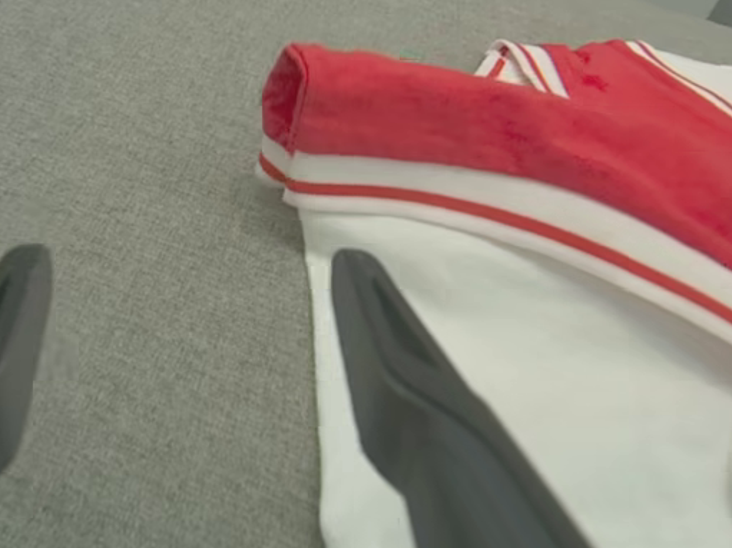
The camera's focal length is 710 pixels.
Pixel (355, 544) or the garment at (543, 155), which one's closer? Tell me briefly.
It's pixel (355, 544).
Give an estimate of the distance between pixel (40, 467) and the garment at (543, 155). Round it. Tell me briefly.
They're about 15 cm apart.
is the camera less than 25 cm away from pixel (40, 467)
yep
Need depth of pixel (586, 73) from the camera. Round it. Tell me briefly.
Roughly 32 cm from the viewpoint.
Is pixel (530, 398) nearer the camera than pixel (93, 541), or is it the reverse? Tell me briefly.
Going with pixel (93, 541).
Find the distance between pixel (337, 73) and the camera. Round it. Tell me briefly.
18 cm from the camera.
